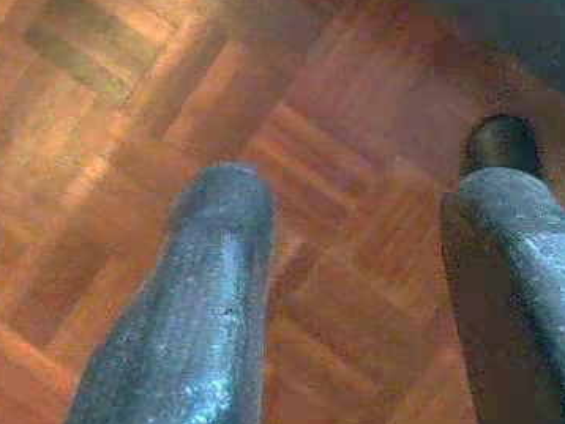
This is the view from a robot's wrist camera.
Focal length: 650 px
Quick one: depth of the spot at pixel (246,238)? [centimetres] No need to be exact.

8 cm

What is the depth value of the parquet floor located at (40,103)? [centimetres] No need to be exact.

66 cm

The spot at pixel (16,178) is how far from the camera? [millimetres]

666 mm

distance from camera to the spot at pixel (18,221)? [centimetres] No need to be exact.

67 cm

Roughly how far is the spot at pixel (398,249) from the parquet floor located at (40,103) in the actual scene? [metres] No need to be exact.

0.39 m

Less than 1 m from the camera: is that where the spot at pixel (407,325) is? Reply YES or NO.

YES

